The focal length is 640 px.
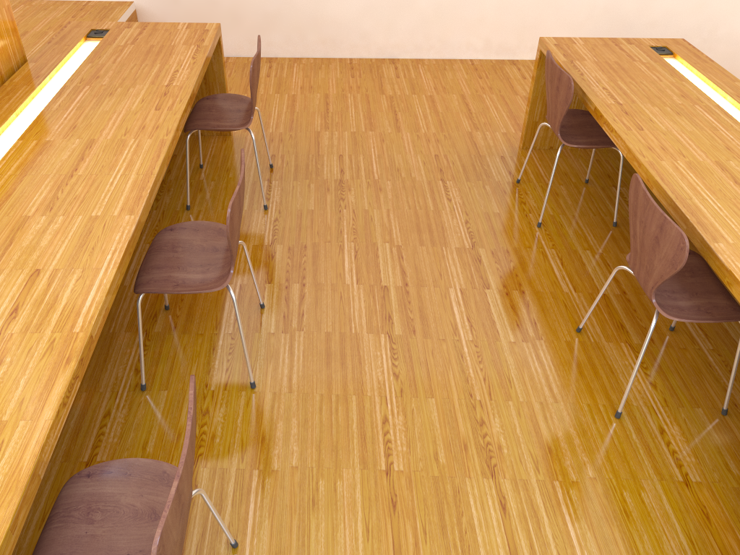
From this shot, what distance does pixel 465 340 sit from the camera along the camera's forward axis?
2.36m

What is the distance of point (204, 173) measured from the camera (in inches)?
129

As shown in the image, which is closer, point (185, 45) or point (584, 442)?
point (584, 442)

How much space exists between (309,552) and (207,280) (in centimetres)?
85

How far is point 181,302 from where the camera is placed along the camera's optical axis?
8.13ft

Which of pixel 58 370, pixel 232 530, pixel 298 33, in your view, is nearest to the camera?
pixel 58 370

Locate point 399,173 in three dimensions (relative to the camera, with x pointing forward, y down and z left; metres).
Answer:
(3.34, -0.54, -0.16)

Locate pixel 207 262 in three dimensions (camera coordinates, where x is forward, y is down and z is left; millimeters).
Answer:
(2073, -48, 527)

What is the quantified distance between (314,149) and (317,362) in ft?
5.35

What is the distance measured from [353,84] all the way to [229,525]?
321 centimetres

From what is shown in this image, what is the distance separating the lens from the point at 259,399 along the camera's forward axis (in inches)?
82.9

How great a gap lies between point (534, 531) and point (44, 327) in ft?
4.49

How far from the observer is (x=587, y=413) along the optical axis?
210 centimetres

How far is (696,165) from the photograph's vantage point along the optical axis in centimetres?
220

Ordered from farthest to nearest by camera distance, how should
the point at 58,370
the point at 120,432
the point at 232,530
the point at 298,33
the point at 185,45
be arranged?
the point at 298,33, the point at 185,45, the point at 120,432, the point at 232,530, the point at 58,370

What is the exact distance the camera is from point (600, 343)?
2.36m

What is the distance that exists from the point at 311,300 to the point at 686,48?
229 cm

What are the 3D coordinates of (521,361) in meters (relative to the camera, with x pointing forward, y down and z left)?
(2.28, 0.30, -0.54)

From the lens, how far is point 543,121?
350 cm

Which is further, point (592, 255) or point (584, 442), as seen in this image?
point (592, 255)

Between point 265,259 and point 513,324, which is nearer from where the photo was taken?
point 513,324

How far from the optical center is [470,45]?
468 cm

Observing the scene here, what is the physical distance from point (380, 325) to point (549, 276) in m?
0.78
